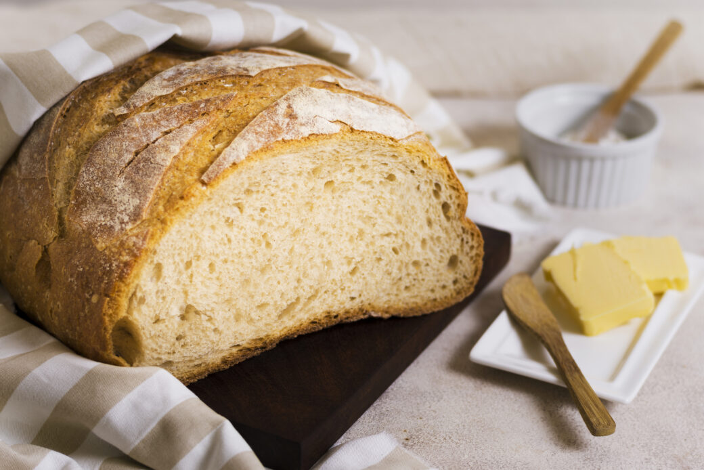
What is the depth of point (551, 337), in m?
0.799
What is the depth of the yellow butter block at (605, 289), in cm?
82.0
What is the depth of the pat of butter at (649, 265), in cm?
84.4
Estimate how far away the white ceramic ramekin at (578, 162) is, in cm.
97.7
